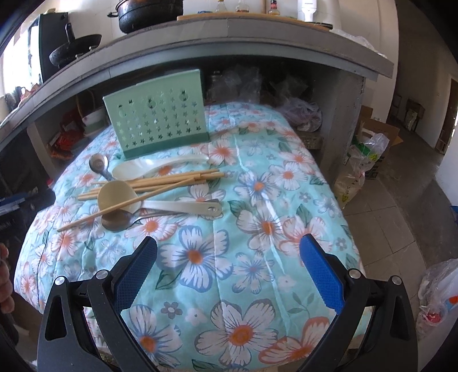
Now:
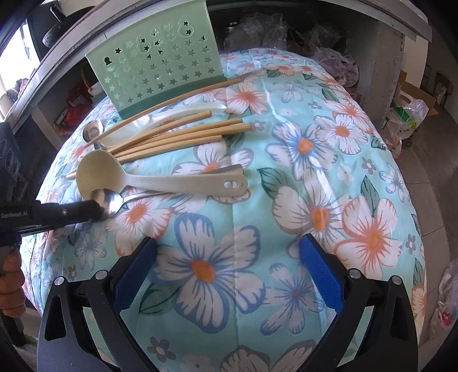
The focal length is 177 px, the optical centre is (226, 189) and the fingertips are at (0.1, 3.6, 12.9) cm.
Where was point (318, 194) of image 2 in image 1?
[266, 214]
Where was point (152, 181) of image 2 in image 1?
[161, 205]
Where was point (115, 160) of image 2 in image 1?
[131, 190]
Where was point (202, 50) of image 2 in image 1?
[193, 112]
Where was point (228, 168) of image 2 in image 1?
[210, 201]
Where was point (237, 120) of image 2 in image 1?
[215, 169]
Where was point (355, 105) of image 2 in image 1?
[305, 153]
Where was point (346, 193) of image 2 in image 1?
[285, 214]
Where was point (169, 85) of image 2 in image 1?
[166, 137]
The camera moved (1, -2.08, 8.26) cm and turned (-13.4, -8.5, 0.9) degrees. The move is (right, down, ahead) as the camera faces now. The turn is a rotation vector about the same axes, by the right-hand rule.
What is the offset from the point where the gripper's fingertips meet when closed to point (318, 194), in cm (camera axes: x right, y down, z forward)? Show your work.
Same point in image 1: (266, 214)
Lens distortion: too large to triangulate
Estimated depth ≈ 11.7 cm
Right of the camera ≈ 6.7 cm
Down from the camera ≈ 0.4 cm
From the fingertips = (right, down, depth) - fingertips = (6.7, 0.4, 11.7) - (0.1, 3.6, 12.9) = (6.6, -3.2, -1.2) cm
Between the fingers? no
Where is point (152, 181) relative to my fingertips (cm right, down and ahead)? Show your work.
Same point in image 1: (161, 205)
Lens distortion: small
Corrected for the turn = (161, 205) rotated by (13.4, 8.5, -0.9) degrees = (189, 164)
Parallax in x = 189 - 152 = 37 px
Pixels from centre = 189 - 226 = -37 px
Depth = (focal length · move right - pixels from centre · move ahead) / parallax = (177 · 1 - (-37) · 8.26) / 37 = (177 - (-305.62)) / 37 = 482.62 / 37 = 13.0 cm
Right of the camera ≈ -5.9 cm
Down from the camera ≈ -0.6 cm
From the fingertips = (right, down, depth) - fingertips = (-5.9, -0.6, 13.0) - (0.1, 3.6, 12.9) = (-6.0, -4.2, 0.1) cm
Between the fingers? no
